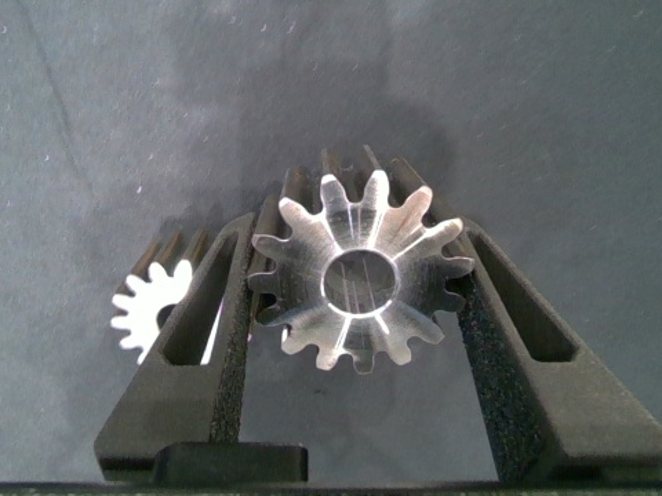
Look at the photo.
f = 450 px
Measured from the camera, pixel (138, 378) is 0.071 m away.
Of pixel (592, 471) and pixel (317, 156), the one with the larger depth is pixel (317, 156).
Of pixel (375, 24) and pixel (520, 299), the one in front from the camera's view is pixel (520, 299).
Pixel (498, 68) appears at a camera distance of 0.132 m.
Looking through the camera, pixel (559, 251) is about 0.159 m away.
